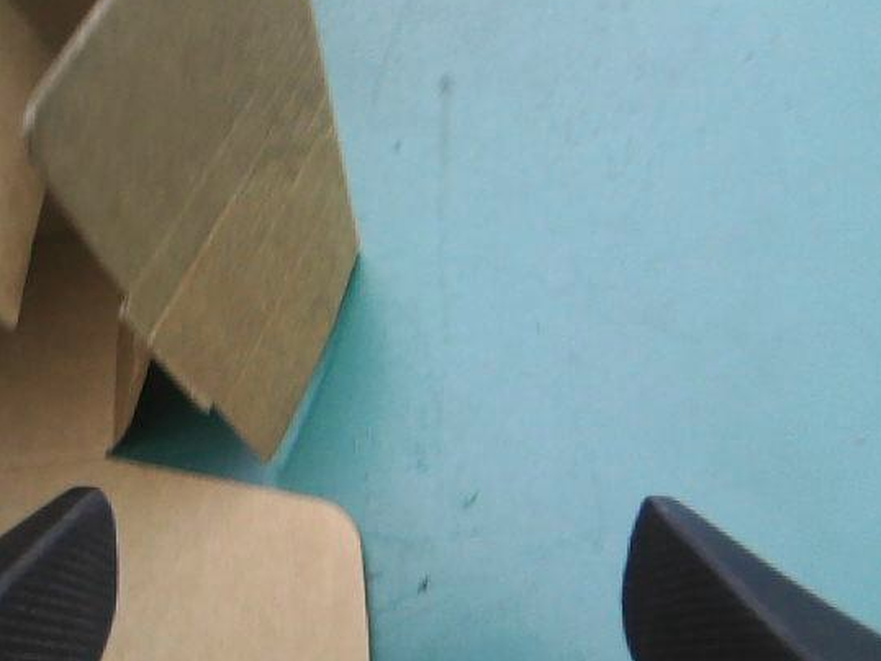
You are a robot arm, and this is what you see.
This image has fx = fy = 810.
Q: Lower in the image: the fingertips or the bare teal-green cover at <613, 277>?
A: the fingertips
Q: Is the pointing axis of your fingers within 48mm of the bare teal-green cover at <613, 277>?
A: no
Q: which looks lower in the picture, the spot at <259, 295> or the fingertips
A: the fingertips
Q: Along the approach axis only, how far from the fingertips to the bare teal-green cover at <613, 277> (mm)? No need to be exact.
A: 208
